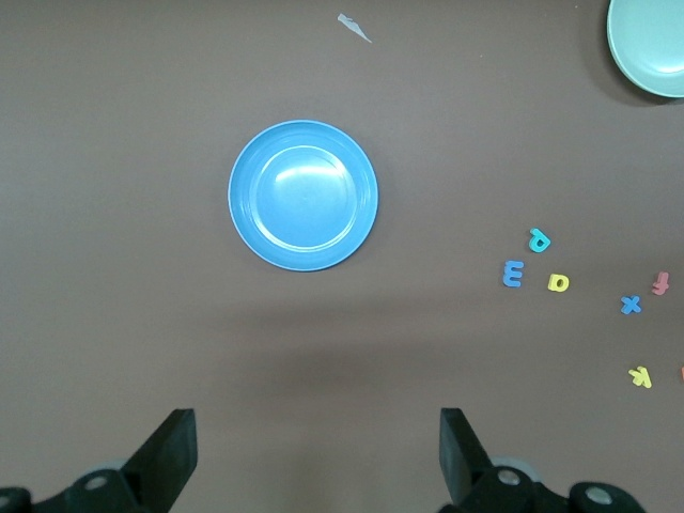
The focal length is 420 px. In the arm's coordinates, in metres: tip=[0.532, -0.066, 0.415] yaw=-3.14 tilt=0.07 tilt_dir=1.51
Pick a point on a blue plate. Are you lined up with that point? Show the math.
Blue plate: pixel (302, 186)
Where the gripper would land: (339, 262)
Error right in the picture ≈ -0.047 m
Error up in the picture ≈ 0.101 m
Picture right, in the arm's axes = (cos(yaw), sin(yaw)) = (cos(-3.14), sin(-3.14)) = (-1.000, -0.002)
Picture up, in the arm's axes = (-sin(yaw), cos(yaw)) = (0.002, -1.000)
Move = error right * picture right + error up * picture up = -0.047 * (-1.000, -0.002) + 0.101 * (0.002, -1.000) = (0.047, -0.101) m
Target = tip + move = (0.532, -0.066) + (0.047, -0.101) = (0.579, -0.167) m
Distance to move = sqrt(0.047^2 + (-0.101)^2) = 0.111 m
Lined up (within 0.02 m)? 0.111 >= 0.02, so no
